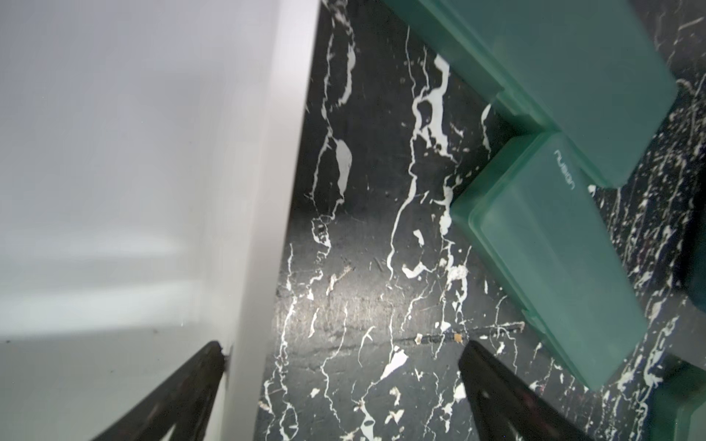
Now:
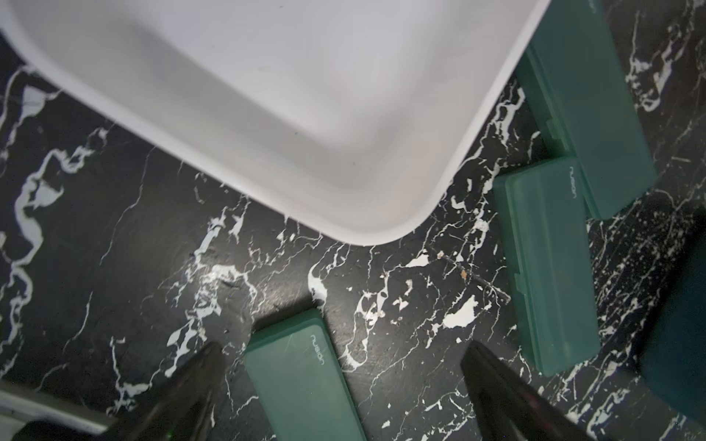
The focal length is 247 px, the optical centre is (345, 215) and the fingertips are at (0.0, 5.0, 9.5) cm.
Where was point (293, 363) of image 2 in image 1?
out of view
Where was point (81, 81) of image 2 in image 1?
out of view
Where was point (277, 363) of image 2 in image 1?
out of view
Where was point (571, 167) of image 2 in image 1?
[557, 151]
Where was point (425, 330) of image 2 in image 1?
[437, 418]
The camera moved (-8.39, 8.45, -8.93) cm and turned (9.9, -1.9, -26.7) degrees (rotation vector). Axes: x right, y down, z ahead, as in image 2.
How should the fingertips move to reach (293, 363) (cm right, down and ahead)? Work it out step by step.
Match in image 1: out of view, so can't triangulate
Depth ≈ 20.4 cm
Right of the camera ≈ -4.2 cm
Down from the camera ≈ 11.5 cm
Offset = (right, down, depth) - fingertips = (-4.2, 11.5, 20.4) - (0.0, 5.0, 9.5) = (-4.2, 6.5, 10.9) cm
Would closing now pinch that exact spot? no
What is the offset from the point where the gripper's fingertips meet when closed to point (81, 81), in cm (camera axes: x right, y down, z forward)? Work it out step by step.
Match in image 1: out of view, so can't triangulate
Depth ≈ 12.0 cm
Right of the camera ≈ -12.9 cm
Down from the camera ≈ -6.1 cm
Offset = (right, down, depth) - fingertips = (-12.9, -6.1, 12.0) - (0.0, 5.0, 9.5) = (-12.9, -11.1, 2.5) cm
Would closing now pinch that exact spot? no
